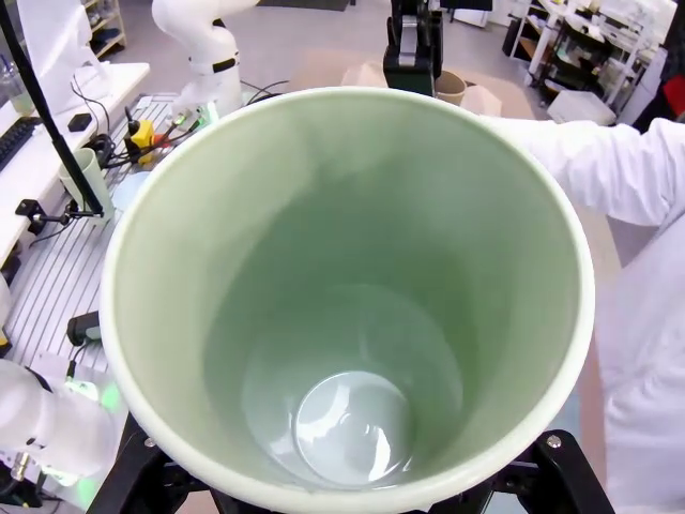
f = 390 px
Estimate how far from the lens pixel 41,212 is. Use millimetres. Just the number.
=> 675
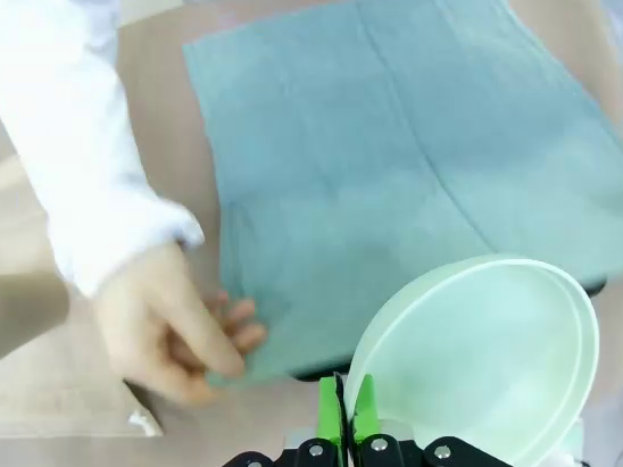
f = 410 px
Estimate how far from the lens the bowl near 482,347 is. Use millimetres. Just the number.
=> 161
